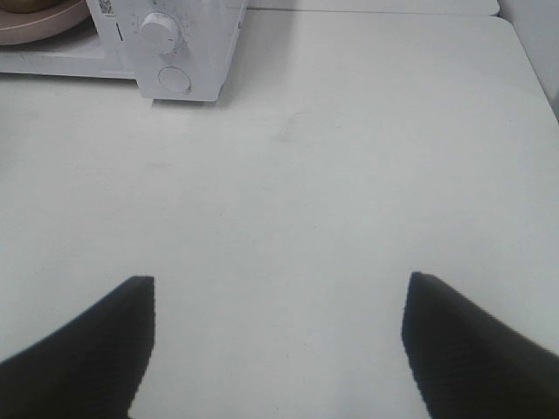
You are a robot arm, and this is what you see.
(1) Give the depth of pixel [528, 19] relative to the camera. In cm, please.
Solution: About 59.7 centimeters from the camera.
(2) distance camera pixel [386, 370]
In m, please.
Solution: It's 0.338 meters away.
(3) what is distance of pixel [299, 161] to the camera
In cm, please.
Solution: The depth is 47.7 centimeters.
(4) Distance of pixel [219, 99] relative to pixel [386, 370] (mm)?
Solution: About 365 millimeters apart.
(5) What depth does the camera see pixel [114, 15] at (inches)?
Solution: Somewhere near 17.5 inches.
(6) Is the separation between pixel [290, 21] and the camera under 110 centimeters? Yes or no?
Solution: yes
